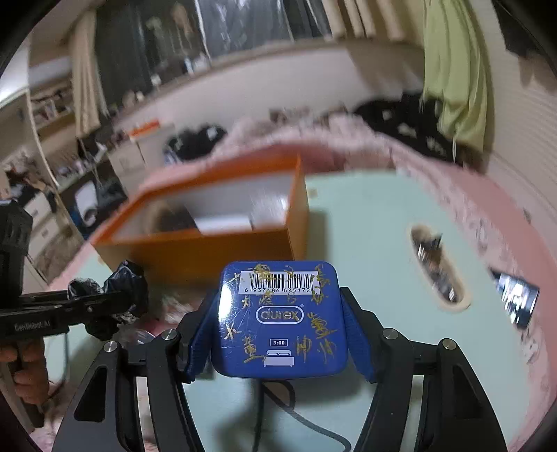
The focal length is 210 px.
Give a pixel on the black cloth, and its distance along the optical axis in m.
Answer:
[125, 282], 0.156 m

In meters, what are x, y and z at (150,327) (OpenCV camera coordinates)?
(-0.121, 0.081, 0.166)

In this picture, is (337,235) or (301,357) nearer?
(301,357)

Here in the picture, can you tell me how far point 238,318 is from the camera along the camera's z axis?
0.09m

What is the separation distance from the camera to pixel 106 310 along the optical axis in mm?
132

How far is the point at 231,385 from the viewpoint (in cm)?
13.0

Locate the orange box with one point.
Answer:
(195, 250)

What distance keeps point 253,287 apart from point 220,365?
4.1 cm

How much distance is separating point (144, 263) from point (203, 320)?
149 mm

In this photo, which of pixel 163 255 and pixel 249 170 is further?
pixel 249 170

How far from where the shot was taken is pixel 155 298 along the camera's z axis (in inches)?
7.64

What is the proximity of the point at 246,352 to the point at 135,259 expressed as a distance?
169mm

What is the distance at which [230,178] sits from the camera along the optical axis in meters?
0.27

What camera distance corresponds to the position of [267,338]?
88 mm

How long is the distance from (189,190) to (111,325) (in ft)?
0.68

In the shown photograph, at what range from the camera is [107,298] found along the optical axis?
0.14 meters

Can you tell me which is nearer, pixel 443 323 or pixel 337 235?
pixel 443 323

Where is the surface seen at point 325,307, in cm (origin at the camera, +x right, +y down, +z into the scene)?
(2.1, 3.1, 9.6)

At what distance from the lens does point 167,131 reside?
1.18m
